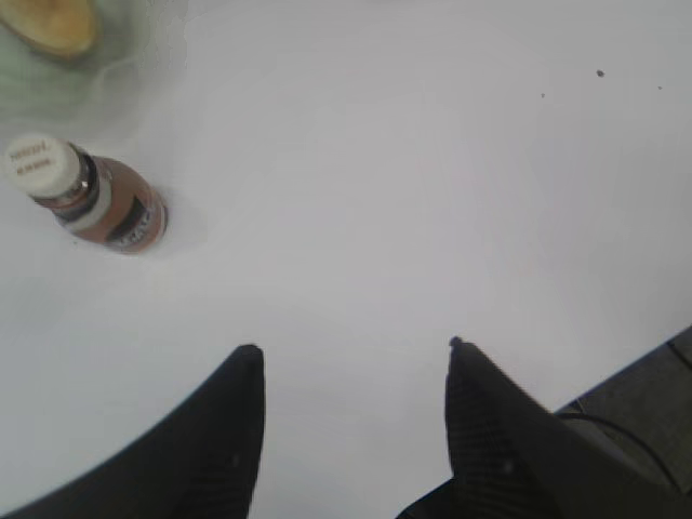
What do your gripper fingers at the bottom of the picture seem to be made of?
Probably black plastic or rubber

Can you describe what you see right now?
My two dark gripper fingers are over a white tabletop with a small white-capped brown bottle on the left, part of a pale green item holding something yellowish in the top left corner, and a dark cable at the lower right.

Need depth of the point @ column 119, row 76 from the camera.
Roughly 440 mm.

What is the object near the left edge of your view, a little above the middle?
A small brown bottle with a white cap

